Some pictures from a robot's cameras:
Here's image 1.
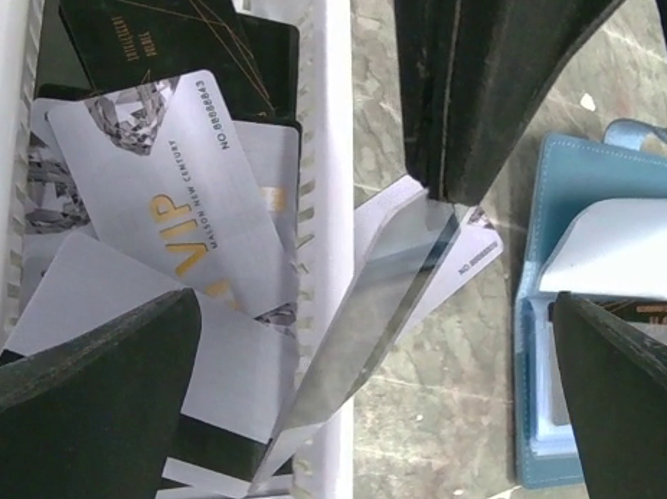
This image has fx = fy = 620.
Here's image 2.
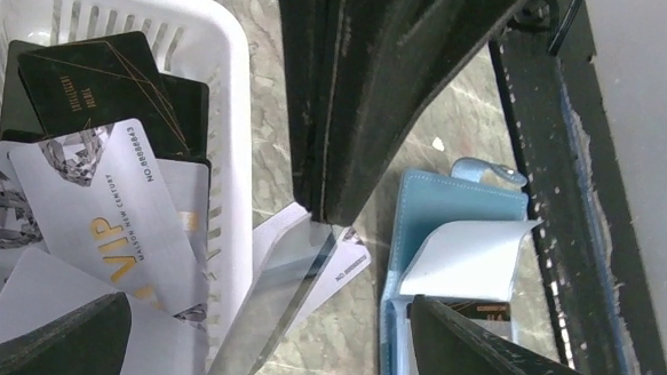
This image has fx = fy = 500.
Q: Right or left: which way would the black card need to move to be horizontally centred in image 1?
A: right
